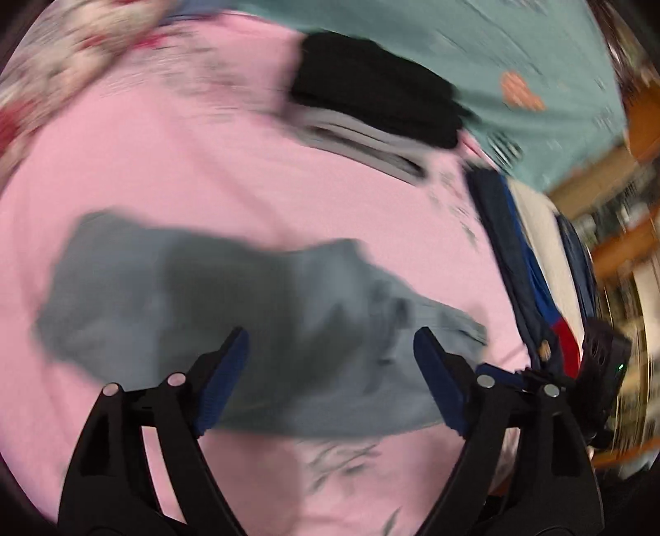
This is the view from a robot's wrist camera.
(1) In terms of distance from the camera, does the surface at (365, 135) exceed the surface at (172, 395)? Answer yes or no.
Solution: yes
(2) Note to self: check how much farther the surface at (481, 314) is from the camera than the surface at (314, 318). Roughly is fine.
Solution: By about 14 cm.
(3) At what distance from the camera does the surface at (306, 435) appear? Roughly is fine.
Solution: The surface at (306, 435) sits about 16 cm away.
(4) How much distance separates the camera from the surface at (246, 154)? Roughly is fine.
Solution: It's roughly 24 cm from the lens.
